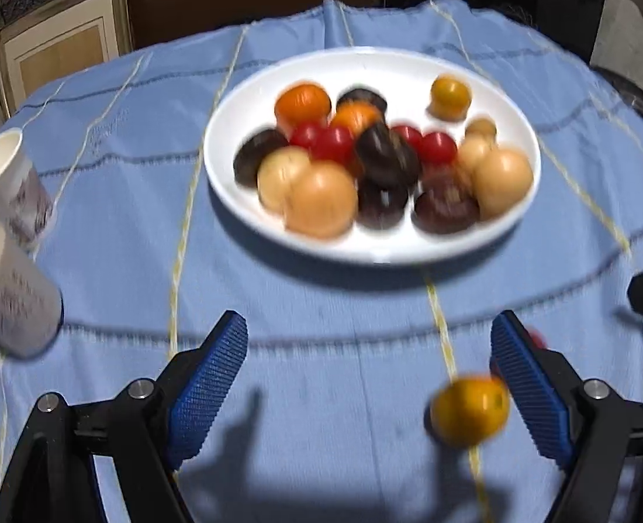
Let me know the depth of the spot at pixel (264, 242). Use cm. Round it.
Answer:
Roughly 24 centimeters.
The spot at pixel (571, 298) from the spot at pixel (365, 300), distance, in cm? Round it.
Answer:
Roughly 14 centimeters.
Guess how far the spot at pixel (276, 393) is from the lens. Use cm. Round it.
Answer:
Roughly 18 centimeters.
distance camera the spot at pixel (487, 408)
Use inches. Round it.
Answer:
Roughly 6 inches.
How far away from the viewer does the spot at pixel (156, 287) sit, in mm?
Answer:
Roughly 220 millimeters.
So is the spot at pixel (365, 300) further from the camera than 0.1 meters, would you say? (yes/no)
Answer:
Yes.
